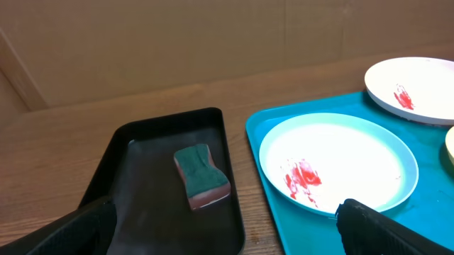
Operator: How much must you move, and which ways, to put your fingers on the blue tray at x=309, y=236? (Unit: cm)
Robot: Right 8.5 centimetres; down 13.4 centimetres; forward 9.5 centimetres
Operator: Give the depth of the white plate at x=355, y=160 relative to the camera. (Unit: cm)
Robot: About 30.9 centimetres
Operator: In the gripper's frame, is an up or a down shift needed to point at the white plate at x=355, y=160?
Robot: Down
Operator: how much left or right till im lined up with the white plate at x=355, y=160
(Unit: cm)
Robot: Right 17.2 centimetres
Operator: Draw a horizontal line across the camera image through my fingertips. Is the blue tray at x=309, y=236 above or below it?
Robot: Below
